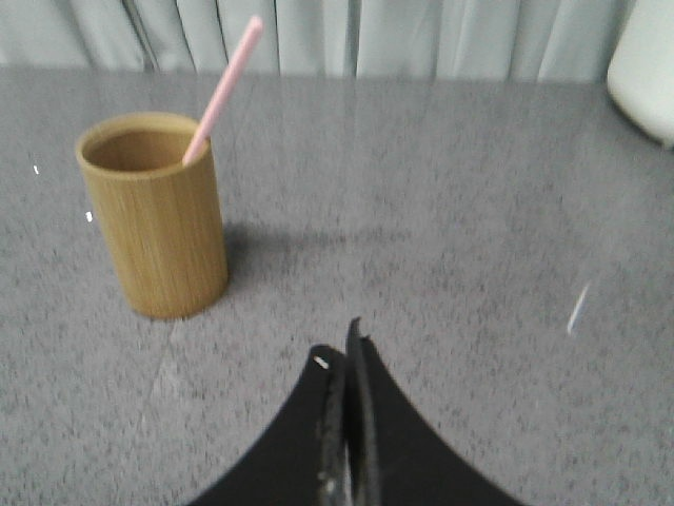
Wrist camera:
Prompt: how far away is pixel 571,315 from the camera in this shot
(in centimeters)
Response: 40.0 cm.

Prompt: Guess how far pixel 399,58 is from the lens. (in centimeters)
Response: 71.8 cm.

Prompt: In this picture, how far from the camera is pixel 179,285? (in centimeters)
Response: 36.7 cm.

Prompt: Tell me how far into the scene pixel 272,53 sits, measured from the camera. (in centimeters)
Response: 71.8 cm.

